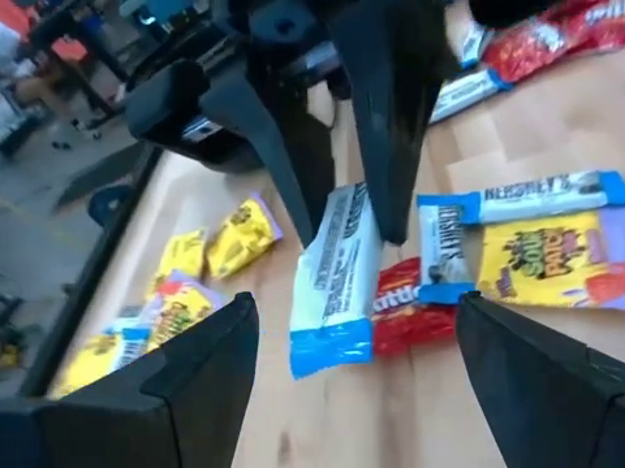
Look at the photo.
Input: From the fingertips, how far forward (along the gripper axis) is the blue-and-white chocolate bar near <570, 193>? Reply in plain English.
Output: The gripper's remaining advance to be level with the blue-and-white chocolate bar near <570, 193> is 15.3 centimetres.
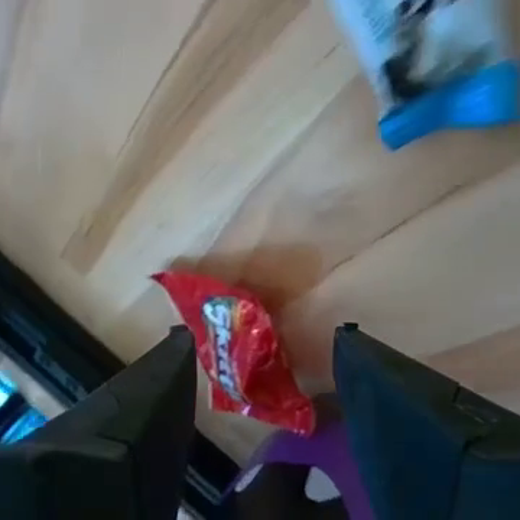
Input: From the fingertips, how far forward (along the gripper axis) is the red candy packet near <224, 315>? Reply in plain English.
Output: The gripper's remaining advance to be level with the red candy packet near <224, 315> is 7.0 centimetres.
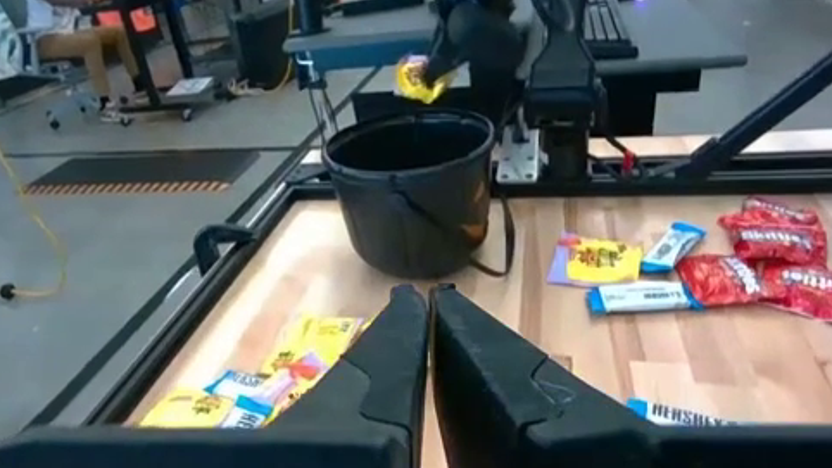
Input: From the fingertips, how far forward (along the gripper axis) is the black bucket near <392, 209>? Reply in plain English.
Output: The gripper's remaining advance to be level with the black bucket near <392, 209> is 39.5 centimetres.
